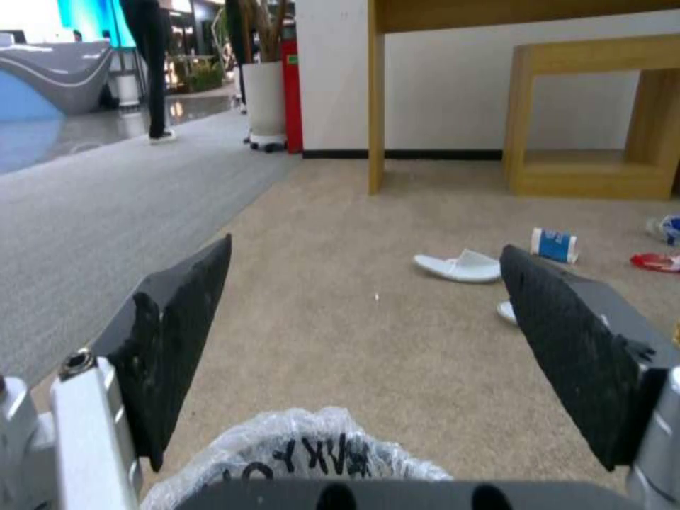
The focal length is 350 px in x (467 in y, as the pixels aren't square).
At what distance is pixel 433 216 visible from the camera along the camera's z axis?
1388mm

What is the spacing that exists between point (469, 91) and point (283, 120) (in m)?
1.26

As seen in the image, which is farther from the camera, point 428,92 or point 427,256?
point 428,92

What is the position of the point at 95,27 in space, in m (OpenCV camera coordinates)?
(-4.129, -2.883, 5.681)

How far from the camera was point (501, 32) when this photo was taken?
1889 mm

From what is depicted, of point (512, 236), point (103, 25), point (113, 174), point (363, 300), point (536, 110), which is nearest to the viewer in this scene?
point (363, 300)

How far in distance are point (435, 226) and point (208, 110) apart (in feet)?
14.46

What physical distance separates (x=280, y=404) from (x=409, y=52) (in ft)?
6.00

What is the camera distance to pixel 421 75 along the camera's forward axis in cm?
203.4

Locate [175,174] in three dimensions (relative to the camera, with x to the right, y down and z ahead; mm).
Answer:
(-1055, -389, 2166)

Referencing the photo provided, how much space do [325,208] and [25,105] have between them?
604.7 cm

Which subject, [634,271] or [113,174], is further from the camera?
[113,174]

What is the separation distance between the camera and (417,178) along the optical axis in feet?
5.96

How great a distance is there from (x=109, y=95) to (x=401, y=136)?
5740mm

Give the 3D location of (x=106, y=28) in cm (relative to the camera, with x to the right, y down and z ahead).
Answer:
(-400.2, -290.3, 575.8)

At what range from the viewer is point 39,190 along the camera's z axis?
2.03 meters

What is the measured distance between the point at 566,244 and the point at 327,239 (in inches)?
29.92

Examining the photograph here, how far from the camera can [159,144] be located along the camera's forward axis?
309.2cm

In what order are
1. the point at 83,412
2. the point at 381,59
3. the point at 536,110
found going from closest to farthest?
1. the point at 83,412
2. the point at 381,59
3. the point at 536,110

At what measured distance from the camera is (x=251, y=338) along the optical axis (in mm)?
829

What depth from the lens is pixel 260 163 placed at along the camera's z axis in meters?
2.26

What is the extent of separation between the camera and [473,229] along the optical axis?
1.27m

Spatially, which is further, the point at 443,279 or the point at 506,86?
the point at 506,86
